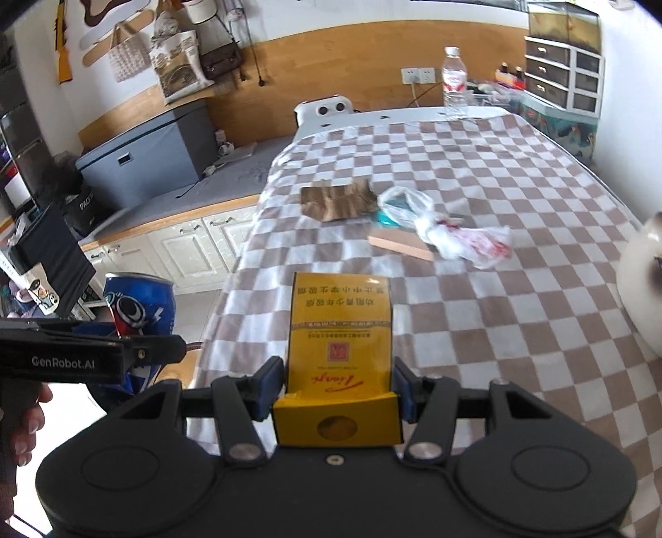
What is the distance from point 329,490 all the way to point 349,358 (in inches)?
3.29

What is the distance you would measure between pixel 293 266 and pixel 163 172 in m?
1.235

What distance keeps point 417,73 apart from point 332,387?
1581 mm

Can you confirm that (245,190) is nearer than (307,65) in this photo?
Yes

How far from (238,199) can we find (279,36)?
2.809 feet

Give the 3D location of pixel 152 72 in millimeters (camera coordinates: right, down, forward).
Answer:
(-994, -1153, 1118)

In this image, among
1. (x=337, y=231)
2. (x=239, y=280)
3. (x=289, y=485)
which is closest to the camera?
(x=289, y=485)

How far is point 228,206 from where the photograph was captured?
111.6 cm

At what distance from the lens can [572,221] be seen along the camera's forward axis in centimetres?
36.5

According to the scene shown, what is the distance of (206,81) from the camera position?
1.140 metres

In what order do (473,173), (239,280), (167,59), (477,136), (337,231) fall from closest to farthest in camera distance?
1. (239,280)
2. (337,231)
3. (473,173)
4. (477,136)
5. (167,59)

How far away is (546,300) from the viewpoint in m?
0.285

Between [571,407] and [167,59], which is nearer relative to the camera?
[571,407]

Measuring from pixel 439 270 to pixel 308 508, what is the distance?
333mm

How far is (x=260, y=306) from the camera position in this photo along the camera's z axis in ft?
1.164

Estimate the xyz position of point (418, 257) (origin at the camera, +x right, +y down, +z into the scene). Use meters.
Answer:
(0.098, -0.037, 0.364)

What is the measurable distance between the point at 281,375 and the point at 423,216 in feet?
0.949

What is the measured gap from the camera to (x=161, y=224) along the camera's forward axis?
1.175 metres

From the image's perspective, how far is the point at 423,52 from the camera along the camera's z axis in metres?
1.125

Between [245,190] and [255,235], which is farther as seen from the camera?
[245,190]

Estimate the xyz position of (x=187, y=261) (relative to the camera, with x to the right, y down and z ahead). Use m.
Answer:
(-0.729, -0.125, 1.366)

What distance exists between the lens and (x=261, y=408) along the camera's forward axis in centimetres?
9.8

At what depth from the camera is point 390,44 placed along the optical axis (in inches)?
43.61
